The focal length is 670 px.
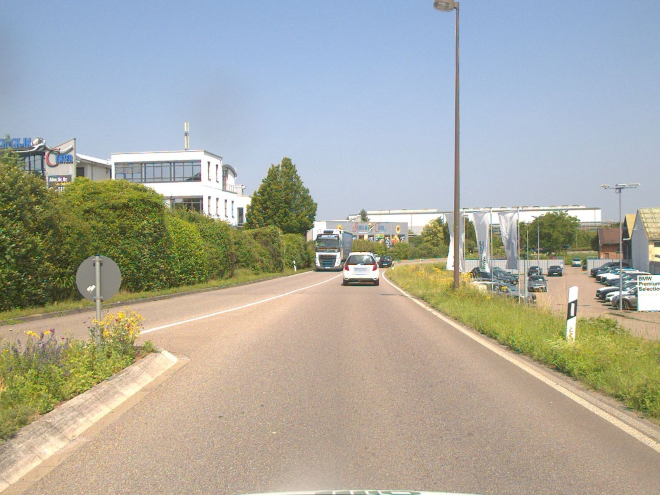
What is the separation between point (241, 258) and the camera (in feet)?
140

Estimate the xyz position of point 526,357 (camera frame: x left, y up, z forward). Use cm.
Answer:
(-285, -153, 968)

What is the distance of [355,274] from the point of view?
3139 centimetres

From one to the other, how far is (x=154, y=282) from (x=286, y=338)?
48.6ft

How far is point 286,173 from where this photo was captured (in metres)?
67.8

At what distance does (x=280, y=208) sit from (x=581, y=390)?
60356 mm

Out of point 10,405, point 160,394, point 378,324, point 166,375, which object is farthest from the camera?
point 378,324

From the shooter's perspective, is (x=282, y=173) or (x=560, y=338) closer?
(x=560, y=338)

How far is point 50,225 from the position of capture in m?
18.5

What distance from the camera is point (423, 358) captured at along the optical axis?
377 inches

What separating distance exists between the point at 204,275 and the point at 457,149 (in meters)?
16.1

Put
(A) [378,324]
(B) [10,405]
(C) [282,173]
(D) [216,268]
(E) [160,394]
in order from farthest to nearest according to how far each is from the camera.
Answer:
1. (C) [282,173]
2. (D) [216,268]
3. (A) [378,324]
4. (E) [160,394]
5. (B) [10,405]

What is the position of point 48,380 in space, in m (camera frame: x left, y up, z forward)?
(2.77, -1.25, 6.58)

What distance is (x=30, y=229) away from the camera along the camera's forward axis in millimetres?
17734

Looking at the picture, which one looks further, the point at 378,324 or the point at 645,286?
the point at 645,286

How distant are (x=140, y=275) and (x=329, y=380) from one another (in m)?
17.5

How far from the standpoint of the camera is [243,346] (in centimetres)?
1040

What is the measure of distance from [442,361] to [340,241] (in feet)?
184

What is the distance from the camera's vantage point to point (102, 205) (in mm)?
23009

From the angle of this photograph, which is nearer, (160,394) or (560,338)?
(160,394)

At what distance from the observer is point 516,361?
935 cm

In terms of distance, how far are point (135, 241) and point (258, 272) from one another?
1987 centimetres

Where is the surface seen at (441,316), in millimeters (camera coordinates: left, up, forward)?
(-2653, -1560, 15847)
